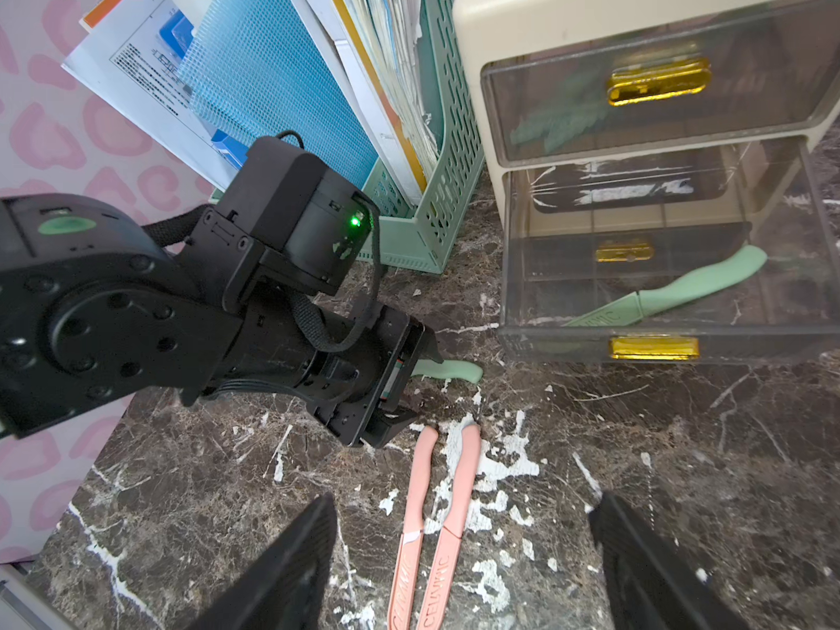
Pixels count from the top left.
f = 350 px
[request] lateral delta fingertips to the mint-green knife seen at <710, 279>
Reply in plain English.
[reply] Roughly 6.9in to the right for the mint-green knife seen at <710, 279>.
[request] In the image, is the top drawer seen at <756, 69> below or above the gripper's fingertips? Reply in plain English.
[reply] In the image, the top drawer seen at <756, 69> is above the gripper's fingertips.
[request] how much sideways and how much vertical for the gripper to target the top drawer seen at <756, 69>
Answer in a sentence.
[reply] It needs 5.9in to the right and 4.5in up.
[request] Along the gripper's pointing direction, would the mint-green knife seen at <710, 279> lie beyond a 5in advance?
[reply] yes
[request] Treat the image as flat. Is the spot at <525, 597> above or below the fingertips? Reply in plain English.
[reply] In the image, the spot at <525, 597> is below the fingertips.
